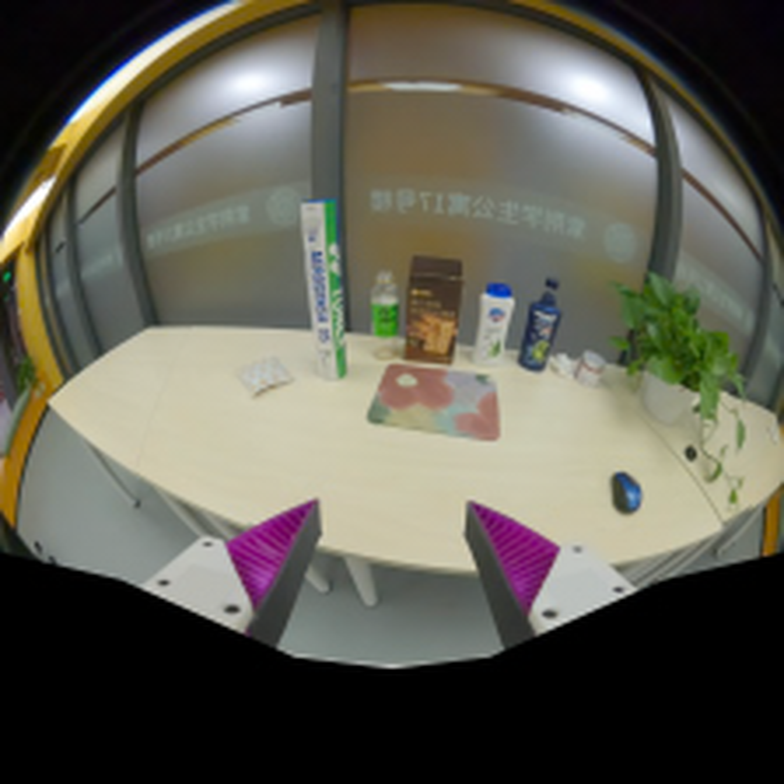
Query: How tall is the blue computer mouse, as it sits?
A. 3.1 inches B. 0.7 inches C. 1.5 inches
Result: C
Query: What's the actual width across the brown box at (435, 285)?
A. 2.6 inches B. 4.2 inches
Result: B
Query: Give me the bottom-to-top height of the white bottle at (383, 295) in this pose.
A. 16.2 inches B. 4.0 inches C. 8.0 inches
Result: C
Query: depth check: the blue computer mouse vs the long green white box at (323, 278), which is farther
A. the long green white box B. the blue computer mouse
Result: A
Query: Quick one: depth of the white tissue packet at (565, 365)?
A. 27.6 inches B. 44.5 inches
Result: A
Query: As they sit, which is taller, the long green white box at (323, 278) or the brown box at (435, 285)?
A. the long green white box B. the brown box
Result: A
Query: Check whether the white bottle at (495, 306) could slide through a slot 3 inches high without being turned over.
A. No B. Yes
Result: A
